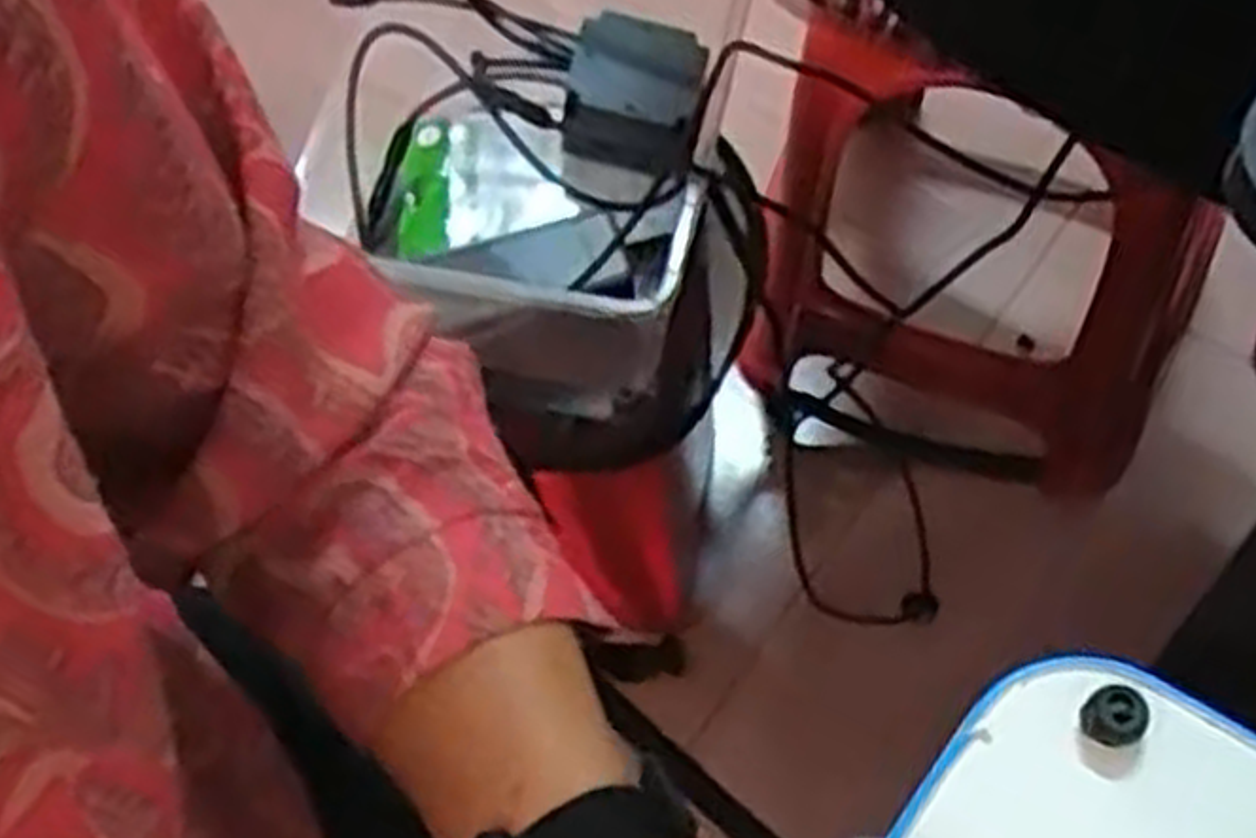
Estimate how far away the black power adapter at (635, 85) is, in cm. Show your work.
Edges: (650, 20), (610, 166)
Physical span ≈ 9.0 cm
Apparent span = sqrt((650 - 610)^2 + (166 - 20)^2) = 151 px
Focal length ≈ 1430 px
Depth = focal length * physical span / apparent span = 1430 * 9.0 / 151 = 85.2 cm
